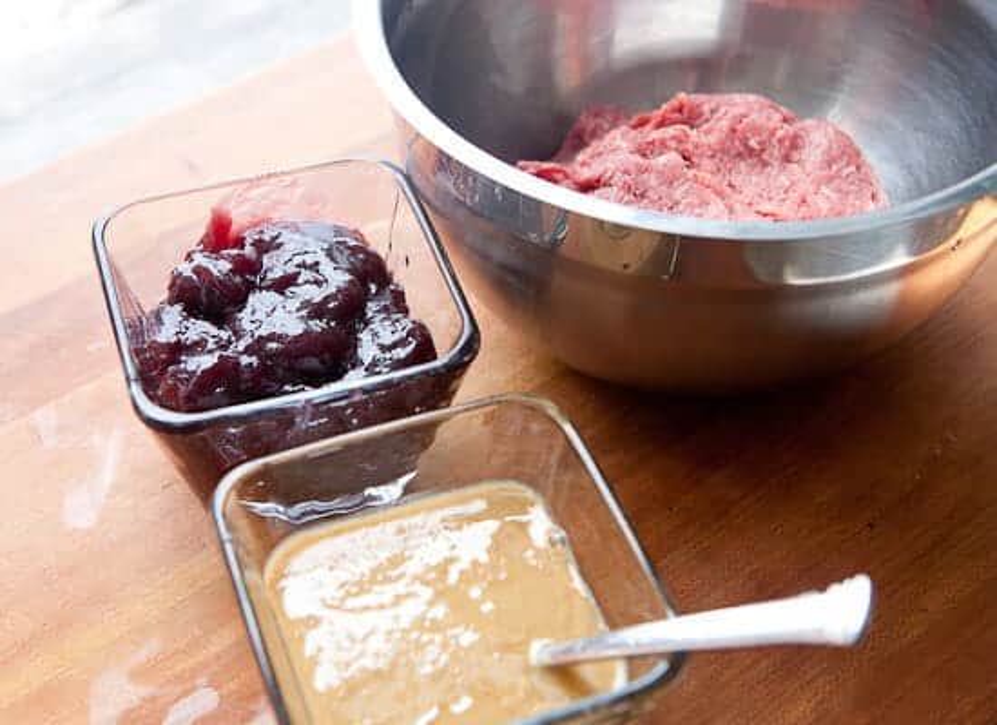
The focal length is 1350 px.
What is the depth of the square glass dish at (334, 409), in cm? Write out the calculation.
Edge pixels: (121, 368), (441, 242)
Actual size parallel to the image plane ≈ 9.5 cm
Apparent size = √((441 − 121)² + (368 − 242)²) = 344 px
Distance = focal length × actual size ÷ apparent size = 1350 × 9.5 ÷ 344 = 37.3 cm
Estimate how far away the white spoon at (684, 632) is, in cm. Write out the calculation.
Edge pixels: (533, 665), (873, 596)
Actual size parallel to the image plane ≈ 6.8 cm
Apparent size = √((873 − 533)² + (665 − 596)²) = 347 px
Distance = focal length × actual size ÷ apparent size = 1350 × 6.8 ÷ 347 = 26.5 cm
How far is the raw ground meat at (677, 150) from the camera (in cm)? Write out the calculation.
Edge pixels: (517, 166), (878, 182)
Actual size parallel to the image plane ≈ 11.5 cm
Apparent size = √((878 − 517)² + (182 − 166)²) = 361 px
Distance = focal length × actual size ÷ apparent size = 1350 × 11.5 ÷ 361 = 43.0 cm
